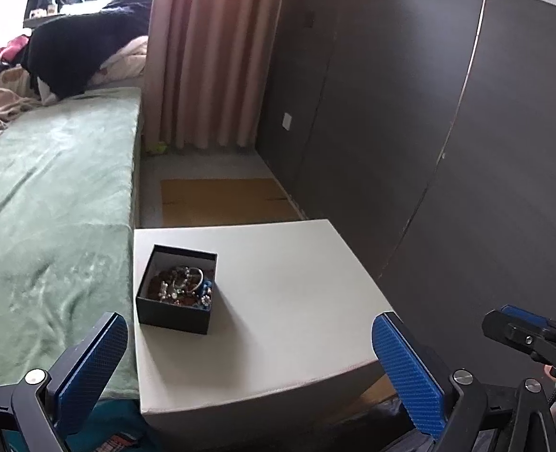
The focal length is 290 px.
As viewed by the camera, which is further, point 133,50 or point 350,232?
point 133,50

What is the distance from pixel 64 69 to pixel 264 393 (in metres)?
1.737

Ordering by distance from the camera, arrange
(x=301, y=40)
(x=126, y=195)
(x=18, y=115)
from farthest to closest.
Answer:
(x=301, y=40)
(x=18, y=115)
(x=126, y=195)

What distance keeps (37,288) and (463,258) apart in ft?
3.150

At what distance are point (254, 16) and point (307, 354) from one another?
179.6 centimetres

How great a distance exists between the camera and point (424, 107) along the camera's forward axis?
0.766m

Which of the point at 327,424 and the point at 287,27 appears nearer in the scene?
the point at 327,424

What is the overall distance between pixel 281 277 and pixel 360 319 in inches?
6.31

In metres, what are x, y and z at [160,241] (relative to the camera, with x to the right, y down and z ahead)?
(-0.220, 0.030, 0.517)

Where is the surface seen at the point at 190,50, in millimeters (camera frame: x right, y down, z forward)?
(-477, -1014, 1409)

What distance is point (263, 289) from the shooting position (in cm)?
48.9

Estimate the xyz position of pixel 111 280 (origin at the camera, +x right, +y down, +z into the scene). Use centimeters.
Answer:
(-27.1, 9.1, 41.7)

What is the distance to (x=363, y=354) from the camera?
414 mm

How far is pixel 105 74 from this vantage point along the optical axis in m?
1.382

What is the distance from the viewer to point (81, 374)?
0.067 metres

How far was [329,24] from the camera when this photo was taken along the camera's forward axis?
112.0cm

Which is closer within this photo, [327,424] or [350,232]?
[327,424]

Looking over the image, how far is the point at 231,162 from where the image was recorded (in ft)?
6.058

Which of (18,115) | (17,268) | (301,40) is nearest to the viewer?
(17,268)

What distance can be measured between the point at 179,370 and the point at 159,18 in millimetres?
1649

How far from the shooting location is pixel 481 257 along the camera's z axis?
0.632 meters

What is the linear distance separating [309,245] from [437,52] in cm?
70.3

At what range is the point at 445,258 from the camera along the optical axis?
0.743 m
